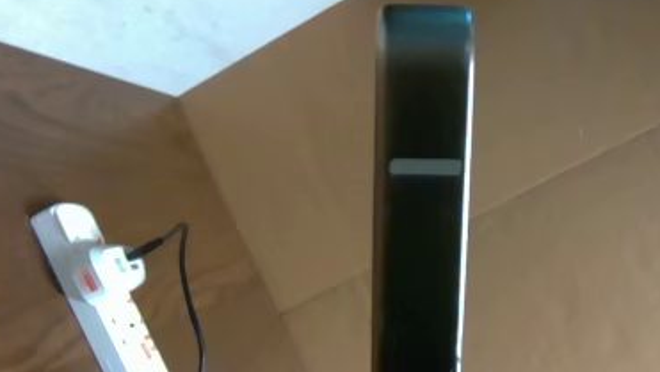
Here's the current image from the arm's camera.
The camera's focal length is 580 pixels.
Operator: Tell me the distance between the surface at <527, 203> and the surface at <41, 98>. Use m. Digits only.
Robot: 0.681
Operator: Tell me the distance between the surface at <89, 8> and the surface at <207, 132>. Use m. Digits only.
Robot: 0.366
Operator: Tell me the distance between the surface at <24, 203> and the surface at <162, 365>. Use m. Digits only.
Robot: 0.211
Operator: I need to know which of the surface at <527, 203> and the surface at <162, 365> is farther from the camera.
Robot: surface at <527, 203>
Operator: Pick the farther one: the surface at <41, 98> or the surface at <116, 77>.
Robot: surface at <116, 77>
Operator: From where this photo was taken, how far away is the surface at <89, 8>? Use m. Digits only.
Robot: 0.721
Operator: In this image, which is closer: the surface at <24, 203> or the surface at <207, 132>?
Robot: surface at <24, 203>
